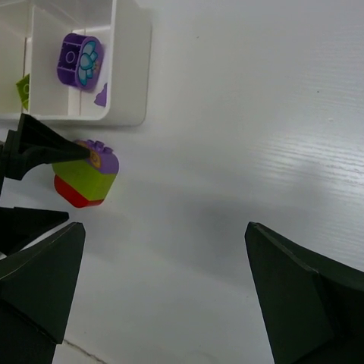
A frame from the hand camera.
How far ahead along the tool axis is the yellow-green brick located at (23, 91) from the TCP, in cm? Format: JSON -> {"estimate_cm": 29.4}
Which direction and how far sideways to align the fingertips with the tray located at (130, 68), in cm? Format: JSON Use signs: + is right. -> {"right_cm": -3.6}
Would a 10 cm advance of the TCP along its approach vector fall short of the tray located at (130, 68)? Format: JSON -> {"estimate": true}
